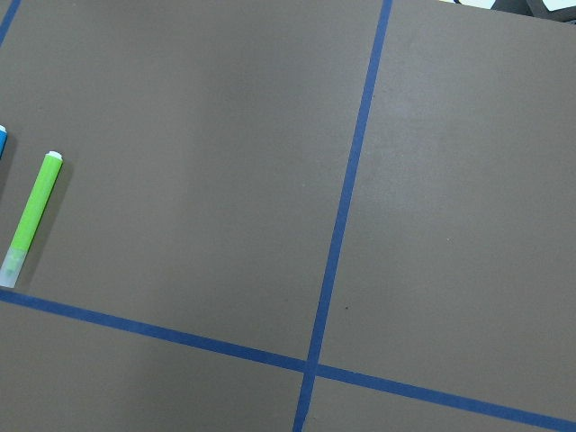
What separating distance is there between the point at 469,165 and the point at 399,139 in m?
0.073

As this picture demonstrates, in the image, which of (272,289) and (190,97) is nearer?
(272,289)

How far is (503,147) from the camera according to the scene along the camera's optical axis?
1.350ft

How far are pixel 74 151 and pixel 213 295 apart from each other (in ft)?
0.668

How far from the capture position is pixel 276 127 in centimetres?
42.0

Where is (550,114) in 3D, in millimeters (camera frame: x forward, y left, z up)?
(419, -265, 101)

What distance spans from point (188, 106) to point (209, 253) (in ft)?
0.506

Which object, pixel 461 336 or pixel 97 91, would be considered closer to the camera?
pixel 461 336

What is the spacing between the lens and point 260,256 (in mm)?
388

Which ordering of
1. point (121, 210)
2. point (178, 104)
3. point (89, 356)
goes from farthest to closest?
point (178, 104) > point (121, 210) > point (89, 356)

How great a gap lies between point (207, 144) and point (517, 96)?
31.9 cm

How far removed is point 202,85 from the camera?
0.432m

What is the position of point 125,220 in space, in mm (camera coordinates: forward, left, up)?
(397, 155, -6)

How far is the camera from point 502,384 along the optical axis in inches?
14.12

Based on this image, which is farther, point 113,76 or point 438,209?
point 113,76

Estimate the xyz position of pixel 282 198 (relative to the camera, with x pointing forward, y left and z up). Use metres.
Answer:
(0.402, 0.006, 0.016)

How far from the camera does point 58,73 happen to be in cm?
43.7

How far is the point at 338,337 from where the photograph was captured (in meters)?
0.370

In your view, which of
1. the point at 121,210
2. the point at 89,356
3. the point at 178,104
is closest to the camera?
the point at 89,356

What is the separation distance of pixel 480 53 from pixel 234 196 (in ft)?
0.980

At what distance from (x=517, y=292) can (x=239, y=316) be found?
0.254m

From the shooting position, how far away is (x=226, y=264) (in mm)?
386

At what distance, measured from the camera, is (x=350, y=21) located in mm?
451
